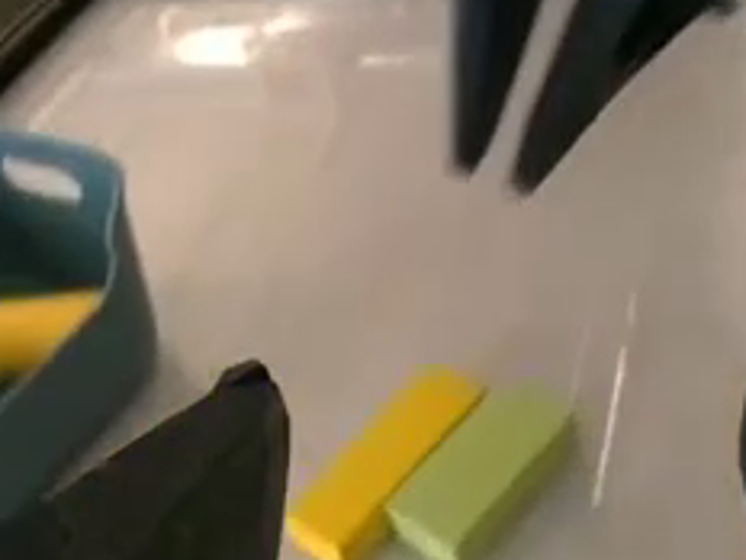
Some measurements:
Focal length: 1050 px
Input: Work out how far the small pale lime-green block near (490, 465) is from the yellow bar near (339, 513). Roughly is fine.
Output: Roughly 2 inches.
Input: I'm wondering whether the small pale lime-green block near (490, 465) is less wide than 2 inches.
Output: yes
